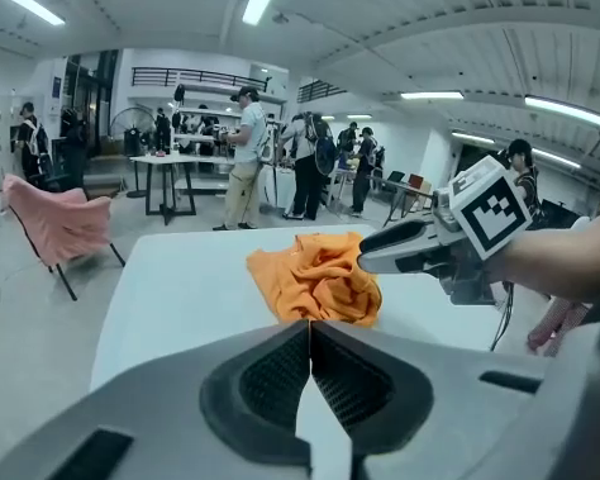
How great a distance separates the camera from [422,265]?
0.647 ft

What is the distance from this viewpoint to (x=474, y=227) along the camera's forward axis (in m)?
0.137

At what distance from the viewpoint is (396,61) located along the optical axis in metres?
2.179

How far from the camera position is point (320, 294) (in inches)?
11.66

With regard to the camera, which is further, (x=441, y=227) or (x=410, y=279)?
(x=410, y=279)

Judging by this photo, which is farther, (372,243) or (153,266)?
(153,266)

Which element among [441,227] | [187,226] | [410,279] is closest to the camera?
[441,227]

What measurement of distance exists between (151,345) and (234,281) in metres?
0.183

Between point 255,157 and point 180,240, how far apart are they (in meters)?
1.513

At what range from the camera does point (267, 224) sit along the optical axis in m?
2.466

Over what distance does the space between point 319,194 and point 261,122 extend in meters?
1.427

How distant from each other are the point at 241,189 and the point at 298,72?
3.128 m

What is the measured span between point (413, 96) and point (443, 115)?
2.127m

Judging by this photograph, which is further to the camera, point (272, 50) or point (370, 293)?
point (272, 50)

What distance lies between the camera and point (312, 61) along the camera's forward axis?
9.645 ft

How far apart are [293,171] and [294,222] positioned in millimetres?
741

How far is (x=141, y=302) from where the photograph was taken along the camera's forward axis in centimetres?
26.4

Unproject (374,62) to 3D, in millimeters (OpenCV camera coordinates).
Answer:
(1299, -3122, 2437)

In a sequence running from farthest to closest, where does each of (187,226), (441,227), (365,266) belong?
1. (187,226)
2. (365,266)
3. (441,227)

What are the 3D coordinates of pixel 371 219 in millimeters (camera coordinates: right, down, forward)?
(1351, -375, 3450)

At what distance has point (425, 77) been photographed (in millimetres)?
2376

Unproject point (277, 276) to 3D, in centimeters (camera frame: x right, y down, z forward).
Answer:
(-4.2, 7.1, 36.3)

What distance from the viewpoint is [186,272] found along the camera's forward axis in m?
0.354
